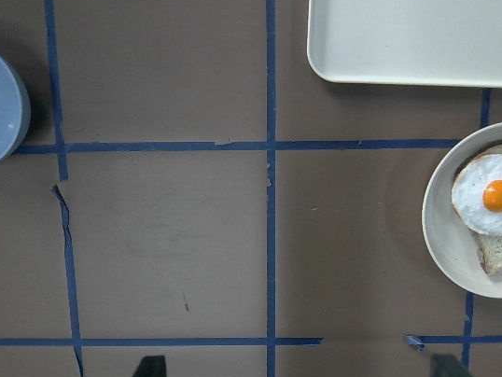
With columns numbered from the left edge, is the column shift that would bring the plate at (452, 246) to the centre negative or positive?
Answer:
negative
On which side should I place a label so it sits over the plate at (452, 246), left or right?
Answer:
right
